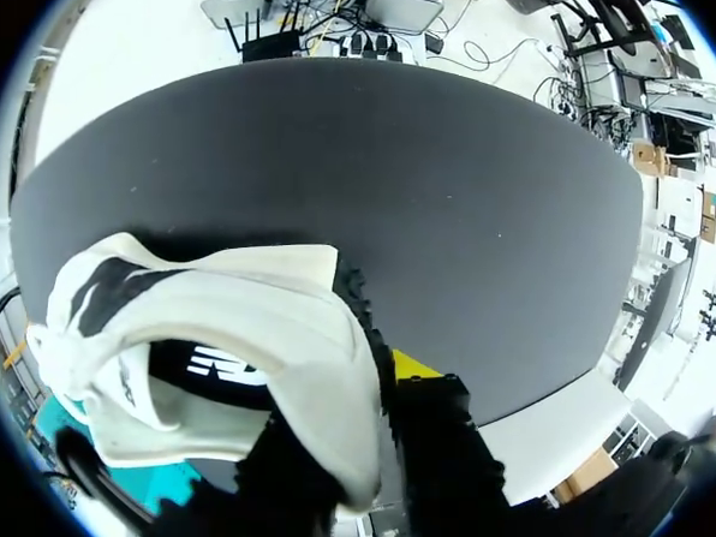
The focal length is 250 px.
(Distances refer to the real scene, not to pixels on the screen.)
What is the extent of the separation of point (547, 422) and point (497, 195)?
350 mm

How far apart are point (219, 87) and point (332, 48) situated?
29.86 inches

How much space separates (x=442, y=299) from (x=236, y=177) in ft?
0.591

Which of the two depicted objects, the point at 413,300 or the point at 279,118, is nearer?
the point at 279,118

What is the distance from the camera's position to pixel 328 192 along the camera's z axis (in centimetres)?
15.8

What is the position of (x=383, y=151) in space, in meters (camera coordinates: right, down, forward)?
(0.016, -0.077, 0.154)

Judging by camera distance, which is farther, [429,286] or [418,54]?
[418,54]

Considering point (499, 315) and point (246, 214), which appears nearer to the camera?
point (246, 214)

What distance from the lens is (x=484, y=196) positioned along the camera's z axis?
173 millimetres

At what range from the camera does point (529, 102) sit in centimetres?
15.0

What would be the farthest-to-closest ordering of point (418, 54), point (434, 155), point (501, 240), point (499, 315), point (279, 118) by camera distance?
point (418, 54) > point (499, 315) > point (501, 240) > point (434, 155) > point (279, 118)

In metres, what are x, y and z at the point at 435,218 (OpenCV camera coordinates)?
(0.056, -0.036, 0.173)

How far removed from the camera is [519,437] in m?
0.240

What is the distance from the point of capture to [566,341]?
0.846ft

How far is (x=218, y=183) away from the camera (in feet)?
0.477

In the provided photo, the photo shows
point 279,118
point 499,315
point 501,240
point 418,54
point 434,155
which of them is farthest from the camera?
point 418,54

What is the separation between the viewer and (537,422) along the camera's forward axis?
0.255m

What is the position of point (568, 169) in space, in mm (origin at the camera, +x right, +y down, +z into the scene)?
(213, -99, 175)

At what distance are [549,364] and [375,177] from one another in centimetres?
34.7

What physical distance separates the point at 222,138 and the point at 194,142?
2.4cm

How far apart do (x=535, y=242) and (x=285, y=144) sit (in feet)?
0.740

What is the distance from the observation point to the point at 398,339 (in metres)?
0.203

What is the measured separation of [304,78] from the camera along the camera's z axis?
130 mm
